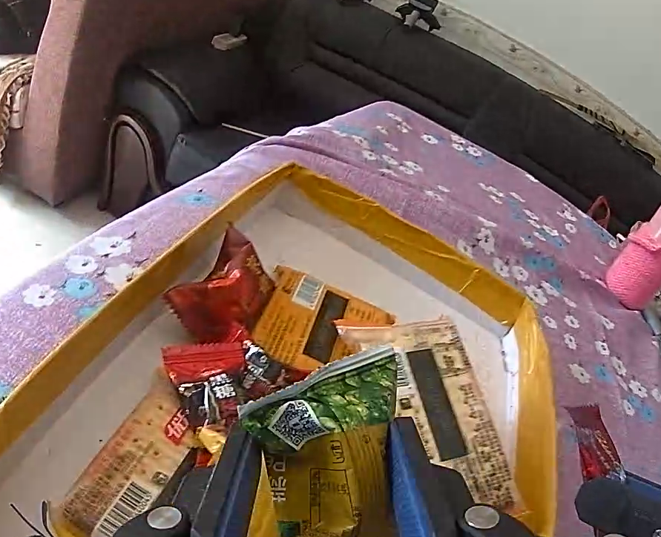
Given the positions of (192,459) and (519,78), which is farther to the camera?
(519,78)

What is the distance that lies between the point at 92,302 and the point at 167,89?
3.742 ft

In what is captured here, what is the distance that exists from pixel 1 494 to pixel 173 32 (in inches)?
58.47

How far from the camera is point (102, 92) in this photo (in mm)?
1179

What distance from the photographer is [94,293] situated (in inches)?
8.74

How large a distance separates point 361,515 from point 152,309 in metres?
0.152

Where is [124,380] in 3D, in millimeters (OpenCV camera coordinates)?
(-94, 49, 188)

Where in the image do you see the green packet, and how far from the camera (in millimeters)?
(326,478), 103 millimeters

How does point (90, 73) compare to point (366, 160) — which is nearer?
point (366, 160)

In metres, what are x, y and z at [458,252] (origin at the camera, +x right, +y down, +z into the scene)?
(0.097, -0.013, 0.342)

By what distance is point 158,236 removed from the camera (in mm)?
277

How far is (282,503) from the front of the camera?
0.103 metres

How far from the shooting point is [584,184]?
143.8 cm

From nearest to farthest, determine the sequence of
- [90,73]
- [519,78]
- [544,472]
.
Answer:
[544,472] < [90,73] < [519,78]

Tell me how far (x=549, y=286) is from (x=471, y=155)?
340 mm

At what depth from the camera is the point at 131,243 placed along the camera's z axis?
0.264 metres

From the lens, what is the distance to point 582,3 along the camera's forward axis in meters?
1.342

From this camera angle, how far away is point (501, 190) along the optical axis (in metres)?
0.652
